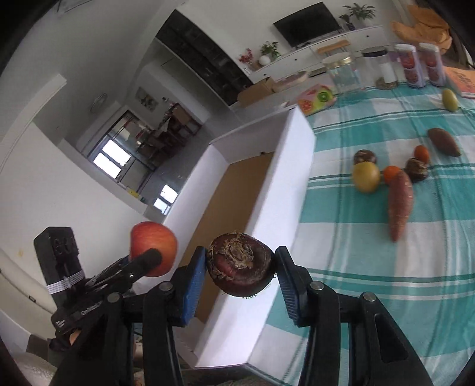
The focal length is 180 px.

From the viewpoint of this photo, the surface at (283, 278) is 9.1 cm away.
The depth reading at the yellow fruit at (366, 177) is 21.9 cm.
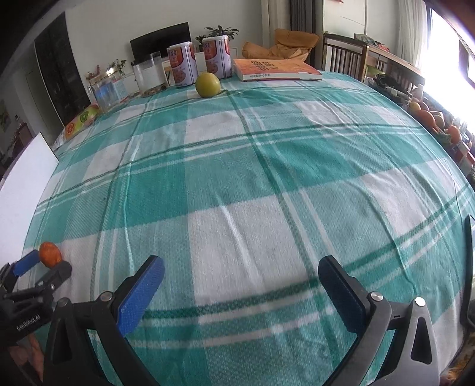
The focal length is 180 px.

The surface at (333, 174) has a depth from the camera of 16.4 cm.
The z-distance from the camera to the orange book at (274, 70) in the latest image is 34.0 cm.
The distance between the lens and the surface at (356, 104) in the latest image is 26.8 cm.
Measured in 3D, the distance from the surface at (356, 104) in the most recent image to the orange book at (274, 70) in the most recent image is 20.4 cm.
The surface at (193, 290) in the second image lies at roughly 11.1 cm from the camera.
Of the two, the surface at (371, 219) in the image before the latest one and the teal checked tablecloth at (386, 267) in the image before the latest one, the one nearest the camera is the teal checked tablecloth at (386, 267) in the image before the latest one.
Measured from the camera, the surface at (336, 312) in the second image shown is 9.3 cm away.
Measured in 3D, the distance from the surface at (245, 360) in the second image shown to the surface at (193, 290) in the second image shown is 5.9 cm.
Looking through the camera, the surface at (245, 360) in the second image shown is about 8.1 cm away.
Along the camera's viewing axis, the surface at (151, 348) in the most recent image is 8.4 cm out.
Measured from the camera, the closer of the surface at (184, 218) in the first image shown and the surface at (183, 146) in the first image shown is the surface at (184, 218) in the first image shown.
